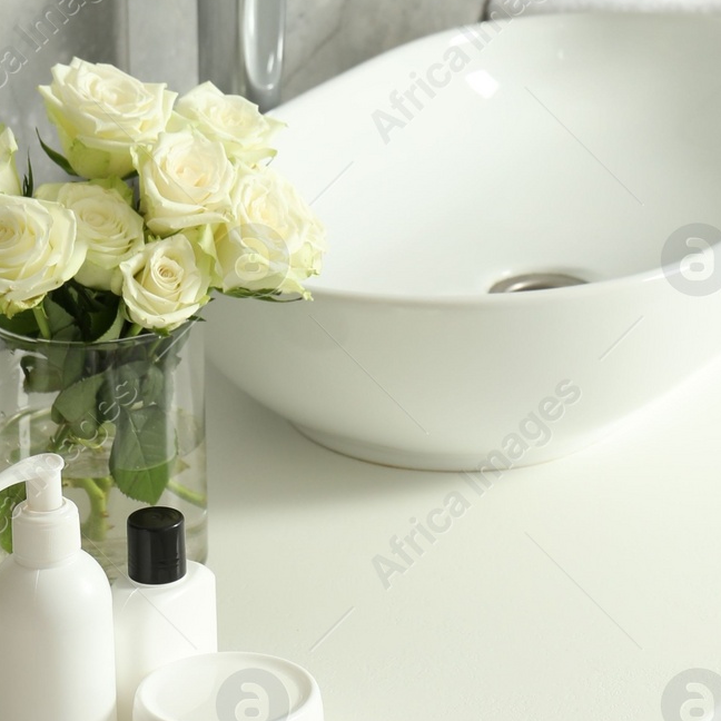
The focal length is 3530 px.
> Of point [687, 317] and the tall white bottle seen at [51, 659], is the latter farther from the camera? True or false?
False.
> Guess how far the white rose bouquet seen at [110, 270] is from the lens. Round it.
About 5 feet.
> Tell me how far into the scene the glass vase seen at [101, 428] sits, measured from the camera. Round it.
About 6 feet.
> What distance is point [497, 152] from the camera at? Round it.
About 7 feet.
> Looking at this photo, is point [138, 256] farther from the camera than point [697, 57]? True or false?
False.
> What's the 3D distance the white rose bouquet seen at [110, 270] to point [697, 57]? Round it.
About 2 feet.
